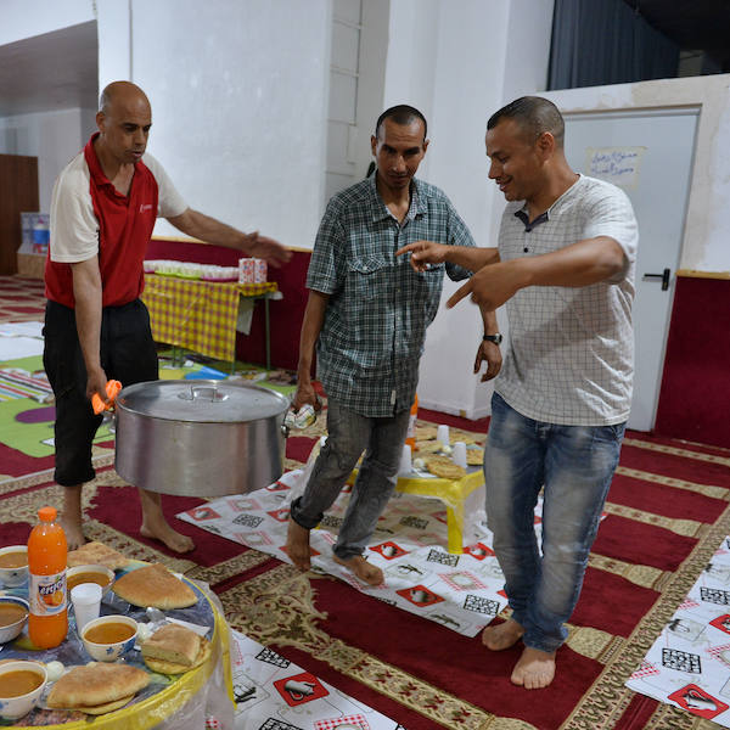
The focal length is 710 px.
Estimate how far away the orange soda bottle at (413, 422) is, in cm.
310.6
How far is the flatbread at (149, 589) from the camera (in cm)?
148.5
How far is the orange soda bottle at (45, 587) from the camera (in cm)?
130.9
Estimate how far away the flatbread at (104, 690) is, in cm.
116.6
